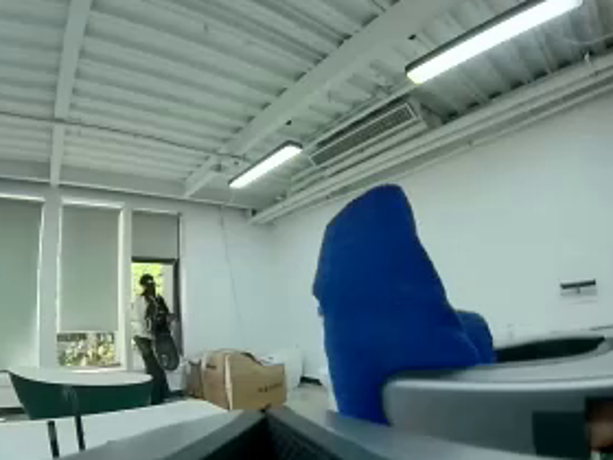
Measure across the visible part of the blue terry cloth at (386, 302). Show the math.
Actual size ≈ 5.4 cm
Edges: (324, 331), (439, 278)
Apparent size = √((439 − 324)² + (331 − 278)²) = 127 px
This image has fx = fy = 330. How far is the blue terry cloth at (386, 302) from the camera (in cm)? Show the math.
Depth = focal length × actual size / apparent size = 330 × 5.4 / 127 = 14.0 cm
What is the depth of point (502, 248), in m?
2.75
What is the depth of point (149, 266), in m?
4.44
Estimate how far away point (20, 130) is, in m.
2.77
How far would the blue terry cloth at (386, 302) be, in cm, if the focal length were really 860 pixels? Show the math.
Depth = focal length × actual size / apparent size = 860 × 5.4 / 127 = 36.6 cm
